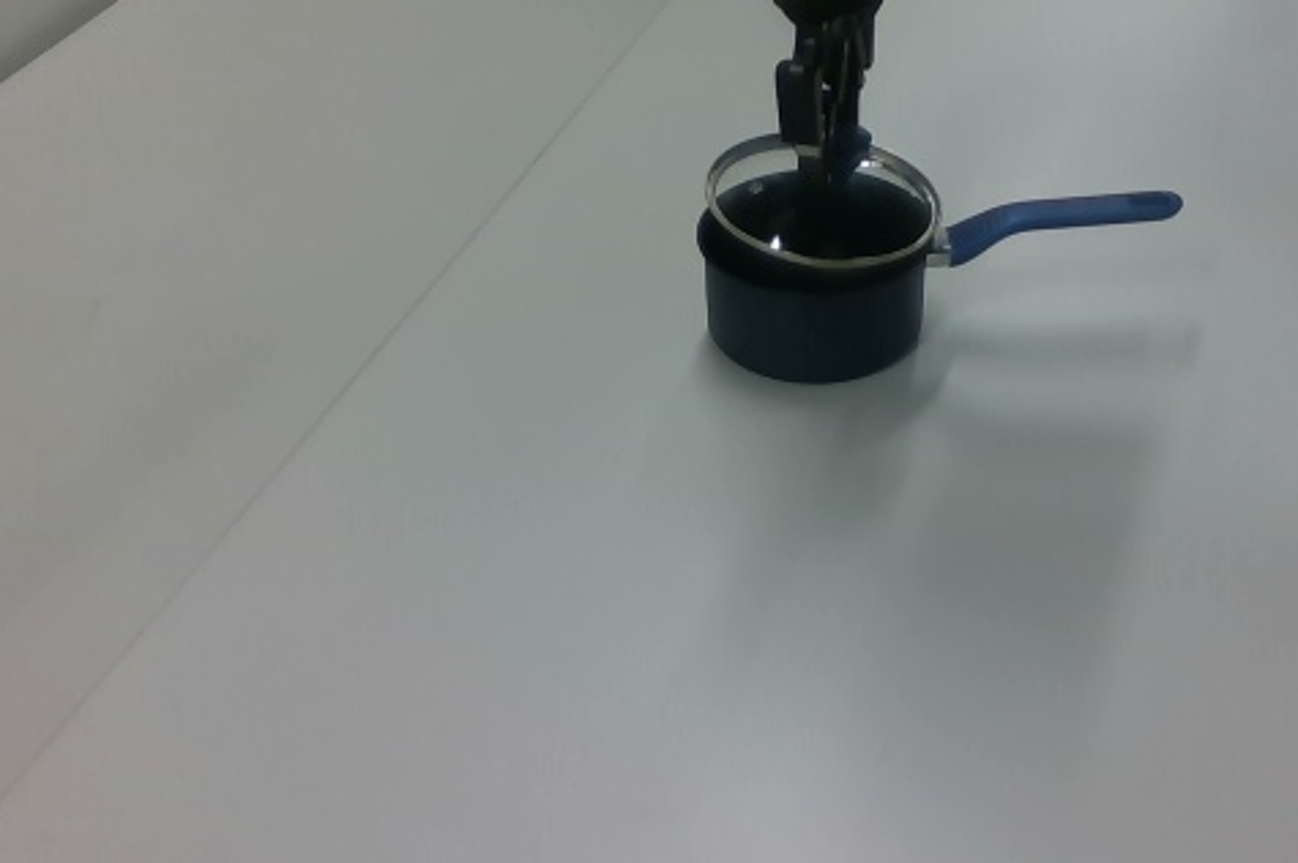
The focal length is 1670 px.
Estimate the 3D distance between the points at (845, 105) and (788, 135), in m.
0.096
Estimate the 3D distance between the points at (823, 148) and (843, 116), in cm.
6.8
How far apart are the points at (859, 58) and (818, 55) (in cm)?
6.8
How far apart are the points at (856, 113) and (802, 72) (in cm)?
12.5
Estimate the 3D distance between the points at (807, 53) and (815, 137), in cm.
5.5
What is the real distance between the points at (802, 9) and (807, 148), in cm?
9.9
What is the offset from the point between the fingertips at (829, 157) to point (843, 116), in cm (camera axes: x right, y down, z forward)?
1.1, -3.0, 1.2
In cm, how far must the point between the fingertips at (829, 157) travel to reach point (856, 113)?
3.8
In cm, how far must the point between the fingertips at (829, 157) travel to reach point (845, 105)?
4.0
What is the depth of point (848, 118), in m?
1.180
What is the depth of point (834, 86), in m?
1.099
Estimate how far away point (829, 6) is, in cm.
106.1
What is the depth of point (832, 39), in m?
1.086
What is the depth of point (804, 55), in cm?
107.2
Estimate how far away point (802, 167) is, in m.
1.130
